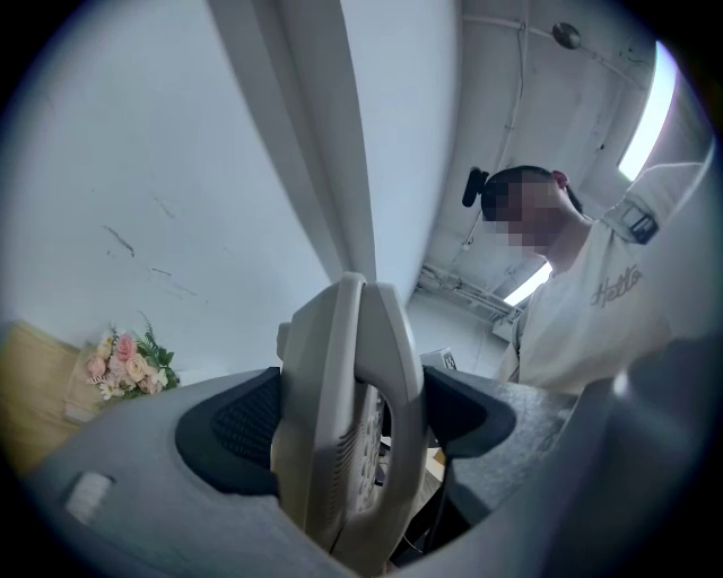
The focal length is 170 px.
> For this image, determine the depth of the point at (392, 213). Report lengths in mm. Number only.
678
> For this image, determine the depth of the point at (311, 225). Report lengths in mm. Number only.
553
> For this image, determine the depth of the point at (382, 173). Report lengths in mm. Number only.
473
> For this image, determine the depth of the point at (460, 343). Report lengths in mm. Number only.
2986
